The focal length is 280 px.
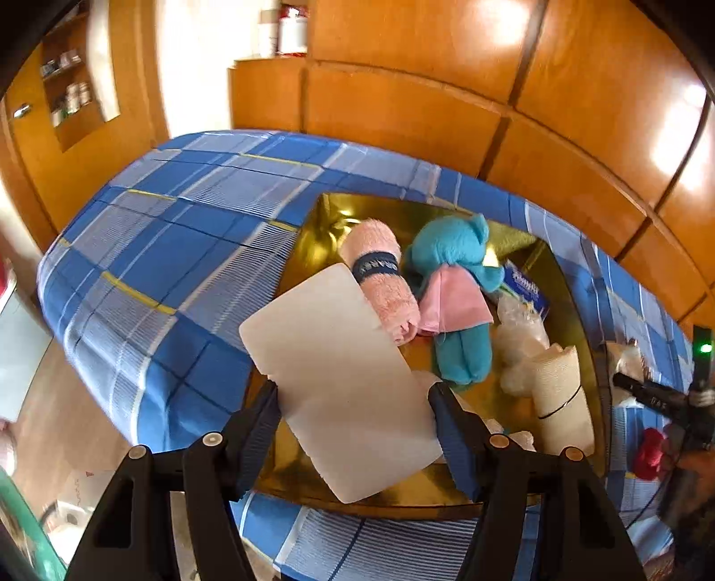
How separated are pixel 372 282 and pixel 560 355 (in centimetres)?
15.5

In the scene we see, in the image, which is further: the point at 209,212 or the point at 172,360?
the point at 209,212

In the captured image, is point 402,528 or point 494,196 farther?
point 494,196

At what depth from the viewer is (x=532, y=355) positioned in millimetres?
179

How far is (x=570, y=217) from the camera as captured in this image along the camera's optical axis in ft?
1.32

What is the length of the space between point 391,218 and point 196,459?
0.28 metres

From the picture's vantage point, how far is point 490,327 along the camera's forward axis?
213mm

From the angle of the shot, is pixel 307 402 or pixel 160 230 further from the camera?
pixel 160 230

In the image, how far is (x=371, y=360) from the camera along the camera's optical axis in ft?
0.37

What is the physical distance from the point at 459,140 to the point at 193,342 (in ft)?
1.67

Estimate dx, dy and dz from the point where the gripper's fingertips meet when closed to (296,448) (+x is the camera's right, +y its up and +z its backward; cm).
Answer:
(-4.2, -6.2, -4.3)

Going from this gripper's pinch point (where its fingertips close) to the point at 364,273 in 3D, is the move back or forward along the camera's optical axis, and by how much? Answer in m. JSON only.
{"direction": "forward", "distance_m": 0.087}

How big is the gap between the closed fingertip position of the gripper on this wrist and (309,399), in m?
0.03

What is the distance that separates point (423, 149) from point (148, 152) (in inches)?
24.77

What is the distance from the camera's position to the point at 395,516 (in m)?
0.11

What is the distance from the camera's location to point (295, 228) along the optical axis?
29.8 cm

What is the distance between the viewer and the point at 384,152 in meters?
0.43

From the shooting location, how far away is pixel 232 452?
68mm

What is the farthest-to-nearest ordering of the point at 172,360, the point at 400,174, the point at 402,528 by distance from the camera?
the point at 400,174 > the point at 172,360 > the point at 402,528

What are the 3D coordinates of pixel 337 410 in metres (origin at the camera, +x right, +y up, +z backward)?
(-0.008, -0.041, -0.110)

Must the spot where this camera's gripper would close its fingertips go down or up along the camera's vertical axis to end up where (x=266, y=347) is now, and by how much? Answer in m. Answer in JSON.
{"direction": "up", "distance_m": 0.019}

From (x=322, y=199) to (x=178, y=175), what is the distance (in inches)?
12.35

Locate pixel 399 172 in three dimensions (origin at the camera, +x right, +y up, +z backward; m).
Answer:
(0.070, 0.222, -0.396)

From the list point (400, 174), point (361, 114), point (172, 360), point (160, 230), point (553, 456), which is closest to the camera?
point (553, 456)

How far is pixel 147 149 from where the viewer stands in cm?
105.1

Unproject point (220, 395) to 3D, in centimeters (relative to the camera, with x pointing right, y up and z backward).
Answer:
(-10.4, -6.4, -18.6)

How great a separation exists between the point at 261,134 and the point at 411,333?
1.704ft
